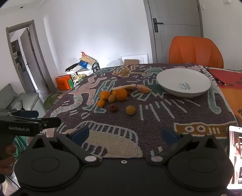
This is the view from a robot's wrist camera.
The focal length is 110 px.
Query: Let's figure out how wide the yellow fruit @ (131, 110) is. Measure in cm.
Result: 2.8
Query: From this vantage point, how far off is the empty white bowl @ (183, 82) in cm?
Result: 39.4
